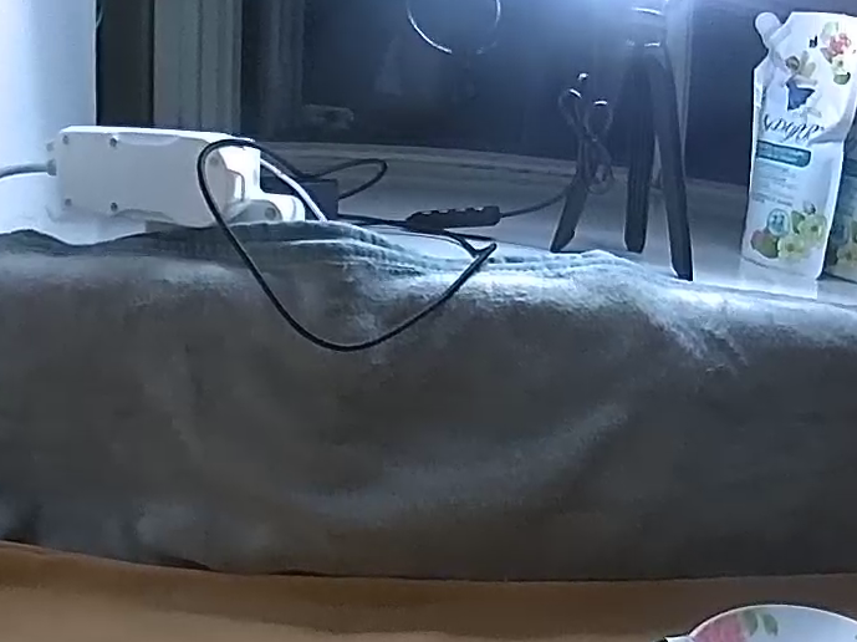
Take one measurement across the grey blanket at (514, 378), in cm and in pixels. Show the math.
Physical size ≈ 18.6 cm
Edges: (500, 580), (524, 250)
Apparent size = √((524 - 500)² + (580 - 250)²) = 331 px
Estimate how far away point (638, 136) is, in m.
0.46
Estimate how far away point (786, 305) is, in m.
0.38
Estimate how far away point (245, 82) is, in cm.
109.8
